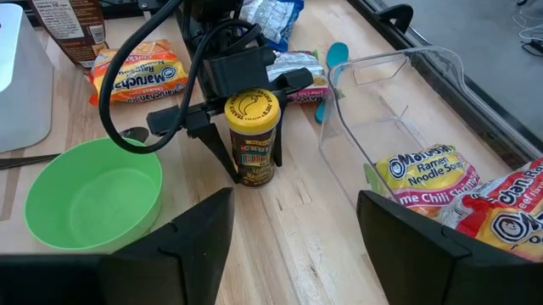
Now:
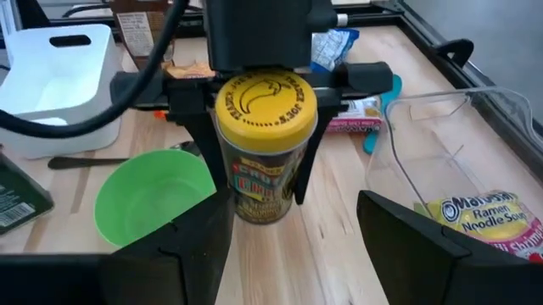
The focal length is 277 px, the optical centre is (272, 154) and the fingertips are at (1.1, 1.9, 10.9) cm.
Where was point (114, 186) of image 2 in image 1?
[46, 185]
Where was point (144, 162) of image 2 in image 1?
[80, 154]
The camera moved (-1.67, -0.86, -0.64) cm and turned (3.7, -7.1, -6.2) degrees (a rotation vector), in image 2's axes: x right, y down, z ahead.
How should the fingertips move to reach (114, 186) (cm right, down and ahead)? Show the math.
Match in image 1: (46, 185)
Lens distortion: small
Without the rotation = (46, 185) rotated by (-3.7, 7.1, 6.2) degrees = (94, 179)
Parallax in x = 94 - 114 = -20 px
Pixels from centre = 94 - 272 = -178 px
Depth = (focal length * move right - pixels from centre * move ahead) / parallax = (277 * (-1.67) - (-178) * (-0.64)) / (-20) = (-462.59 - 113.92) / (-20) = -576.51 / (-20) = 28.8 cm
Right of the camera ~ -16.5 cm
Down from the camera ~ 3.5 cm
From the fingertips = (right, down, depth) - fingertips = (-16.5, 3.5, 28.8) - (1.1, 1.9, 10.9) = (-17.6, 1.6, 17.9) cm
Is that point where the fingertips would close? no
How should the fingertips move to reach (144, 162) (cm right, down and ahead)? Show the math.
Match in image 1: (80, 154)
Lens distortion: small, but there's too little parallax to triangulate reliably
Estimated depth ~ 31.6 cm
Right of the camera = (x - centre x) * depth / focal length = (144 - 272) * 31.6 / 277 = -14.6 cm
Down from the camera = (y - centre y) * depth / focal length = (162 - 154) * 31.6 / 277 = 0.9 cm
From the fingertips = (right, down, depth) - fingertips = (-14.6, 0.9, 31.6) - (1.1, 1.9, 10.9) = (-15.7, -1.0, 20.7) cm
Is that point where the fingertips would close? no
